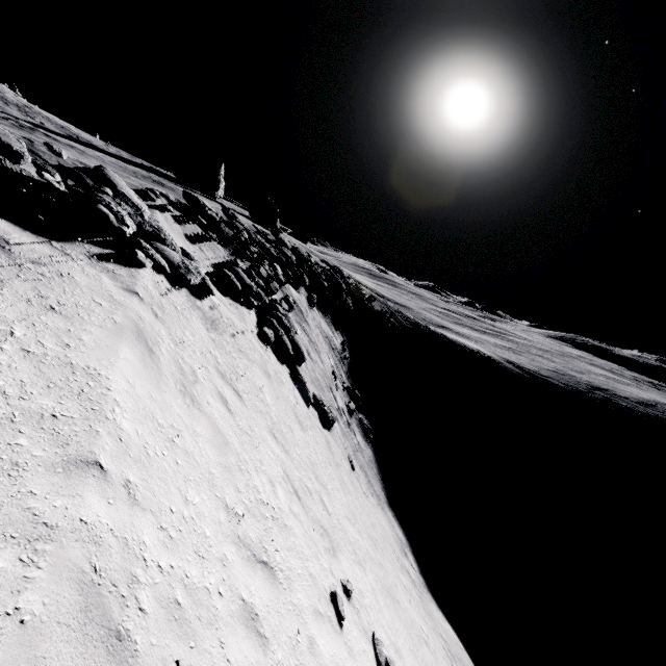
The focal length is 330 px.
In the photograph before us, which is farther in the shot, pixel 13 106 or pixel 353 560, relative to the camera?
pixel 13 106

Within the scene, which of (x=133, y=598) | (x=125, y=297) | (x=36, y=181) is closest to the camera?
(x=133, y=598)

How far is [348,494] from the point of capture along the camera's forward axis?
45.6 feet

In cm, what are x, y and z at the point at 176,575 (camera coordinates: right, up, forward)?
(-171, -265, 364)

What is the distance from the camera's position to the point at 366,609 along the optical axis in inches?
359

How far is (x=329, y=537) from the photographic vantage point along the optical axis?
30.7ft

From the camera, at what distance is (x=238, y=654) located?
3.86 meters

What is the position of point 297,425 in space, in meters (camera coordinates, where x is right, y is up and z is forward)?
(-1.30, -3.34, 12.09)

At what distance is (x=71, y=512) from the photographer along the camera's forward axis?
2.97 metres

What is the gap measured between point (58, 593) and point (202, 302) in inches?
329

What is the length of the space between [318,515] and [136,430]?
22.4 ft

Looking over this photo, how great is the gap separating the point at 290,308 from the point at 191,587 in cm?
1751

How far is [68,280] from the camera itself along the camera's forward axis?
18.1 ft

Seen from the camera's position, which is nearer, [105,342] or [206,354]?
[105,342]

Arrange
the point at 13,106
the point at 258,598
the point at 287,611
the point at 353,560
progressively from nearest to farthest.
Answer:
the point at 258,598 → the point at 287,611 → the point at 353,560 → the point at 13,106

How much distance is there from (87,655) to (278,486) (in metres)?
5.49

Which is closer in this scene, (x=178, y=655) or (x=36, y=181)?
(x=178, y=655)

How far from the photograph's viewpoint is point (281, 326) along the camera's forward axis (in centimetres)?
1563

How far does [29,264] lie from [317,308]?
2099 cm

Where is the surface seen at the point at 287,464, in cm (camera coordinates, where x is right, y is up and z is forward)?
(-126, -368, 930)

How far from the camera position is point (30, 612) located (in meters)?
2.34

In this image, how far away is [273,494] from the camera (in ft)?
23.8

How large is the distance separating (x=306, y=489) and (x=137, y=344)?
646 cm
